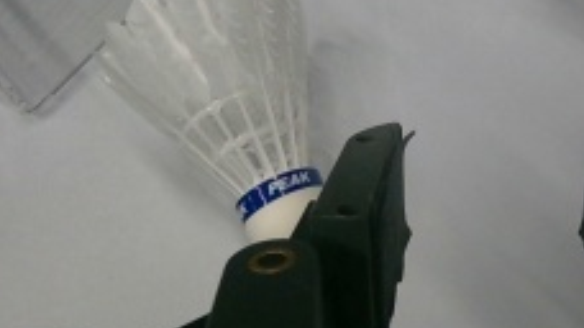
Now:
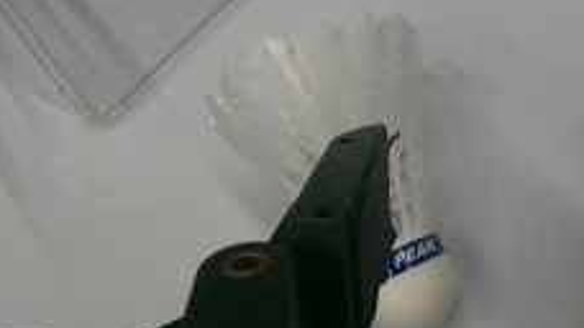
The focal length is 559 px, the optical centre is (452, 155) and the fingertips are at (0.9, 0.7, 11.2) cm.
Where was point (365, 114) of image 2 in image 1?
[237, 63]
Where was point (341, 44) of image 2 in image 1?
out of view
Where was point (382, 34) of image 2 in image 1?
out of view
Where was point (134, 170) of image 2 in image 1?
[64, 153]
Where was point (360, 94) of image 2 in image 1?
[230, 42]
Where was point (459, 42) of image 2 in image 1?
[353, 13]
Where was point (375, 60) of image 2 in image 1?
[244, 12]
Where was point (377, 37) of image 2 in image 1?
out of view
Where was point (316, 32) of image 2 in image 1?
out of view
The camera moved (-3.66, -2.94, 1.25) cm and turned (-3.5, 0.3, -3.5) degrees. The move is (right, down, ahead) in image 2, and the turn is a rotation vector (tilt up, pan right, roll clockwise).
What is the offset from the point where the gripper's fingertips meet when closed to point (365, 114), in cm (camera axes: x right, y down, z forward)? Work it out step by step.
Match in image 1: (237, 63)
Lens distortion: small
Corrected for the turn = (237, 63) rotated by (3.5, -0.3, 3.5) degrees = (238, 14)
Disparity in x = 238 - 365 = -127 px
Pixels from centre = 238 - 452 = -214 px
Depth = (focal length * move right - pixels from centre * move ahead) / disparity = (559 * (-3.66) - (-214) * 1.25) / (-127) = (-2045.94 - (-267.5)) / (-127) = -1778.44 / (-127) = 14.0 cm
Right of the camera = (x - centre x) * depth / focal length = (365 - 452) * 14.0 / 559 = -2.2 cm
Down from the camera = (y - centre y) * depth / focal length = (114 - 155) * 14.0 / 559 = -1.0 cm
From the fingertips = (right, down, depth) - fingertips = (-2.2, -1.0, 14.0) - (0.9, 0.7, 11.2) = (-3.1, -1.7, 2.8) cm
If I closed now, would that point be between the fingertips? no
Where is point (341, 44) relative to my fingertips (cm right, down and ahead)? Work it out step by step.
Match in image 1: out of view, so can't triangulate
Estimated depth: about 13.4 cm
Right of the camera = (x - centre x) * depth / focal length = (341 - 452) * 13.4 / 559 = -2.7 cm
Down from the camera = (y - centre y) * depth / focal length = (44 - 155) * 13.4 / 559 = -2.7 cm
From the fingertips = (right, down, depth) - fingertips = (-2.7, -2.7, 13.4) - (0.9, 0.7, 11.2) = (-3.6, -3.4, 2.2) cm
If I closed now, would that point be between the fingertips? no
